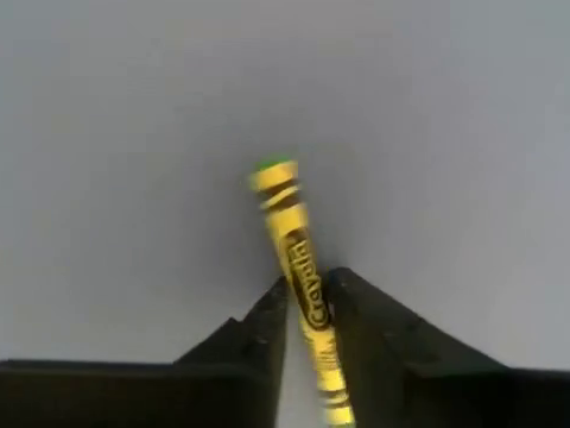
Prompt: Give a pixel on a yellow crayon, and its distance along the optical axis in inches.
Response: x=295, y=257, 4 inches

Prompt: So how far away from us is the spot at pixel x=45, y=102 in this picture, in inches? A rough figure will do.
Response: Approx. 3 inches

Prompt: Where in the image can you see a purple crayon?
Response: This photo doesn't show any purple crayon.

